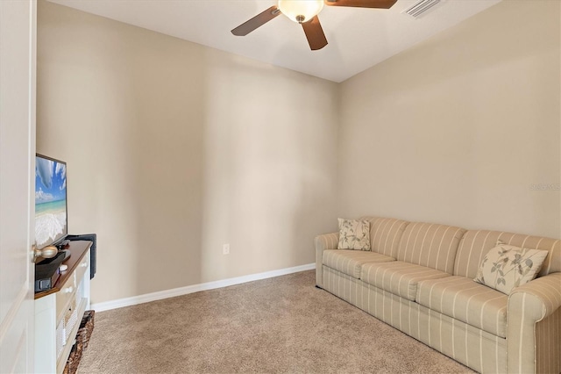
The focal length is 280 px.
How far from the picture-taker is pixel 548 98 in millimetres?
2195

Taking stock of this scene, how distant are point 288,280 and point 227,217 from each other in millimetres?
1121

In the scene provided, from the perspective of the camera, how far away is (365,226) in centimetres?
336

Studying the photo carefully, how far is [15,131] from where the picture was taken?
67cm

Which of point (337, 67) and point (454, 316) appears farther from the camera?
point (337, 67)

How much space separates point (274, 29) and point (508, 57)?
2.16 metres

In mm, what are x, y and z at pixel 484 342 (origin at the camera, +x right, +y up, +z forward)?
(1313, -1003, 1793)

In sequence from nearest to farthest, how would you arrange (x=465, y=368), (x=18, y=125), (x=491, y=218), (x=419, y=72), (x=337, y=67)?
(x=18, y=125) < (x=465, y=368) < (x=491, y=218) < (x=419, y=72) < (x=337, y=67)

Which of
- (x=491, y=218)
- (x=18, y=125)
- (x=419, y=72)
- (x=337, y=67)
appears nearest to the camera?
(x=18, y=125)

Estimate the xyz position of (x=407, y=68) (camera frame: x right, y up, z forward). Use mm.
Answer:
(1494, 1391, 3281)

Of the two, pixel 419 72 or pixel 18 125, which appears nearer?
pixel 18 125

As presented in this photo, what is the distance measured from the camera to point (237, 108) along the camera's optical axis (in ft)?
11.3

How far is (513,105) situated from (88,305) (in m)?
3.92

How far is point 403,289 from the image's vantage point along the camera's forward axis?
2271mm

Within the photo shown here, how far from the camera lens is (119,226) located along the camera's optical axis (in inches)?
109

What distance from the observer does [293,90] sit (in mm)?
3871

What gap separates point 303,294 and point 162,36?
3197mm

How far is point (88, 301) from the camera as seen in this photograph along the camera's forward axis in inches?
86.1

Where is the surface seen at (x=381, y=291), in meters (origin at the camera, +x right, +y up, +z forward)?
(0.91, -0.94, 2.51)

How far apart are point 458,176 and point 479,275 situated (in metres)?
1.02

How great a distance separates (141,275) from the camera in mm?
2861

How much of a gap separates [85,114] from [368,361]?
316cm

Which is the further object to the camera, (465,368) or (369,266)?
(369,266)
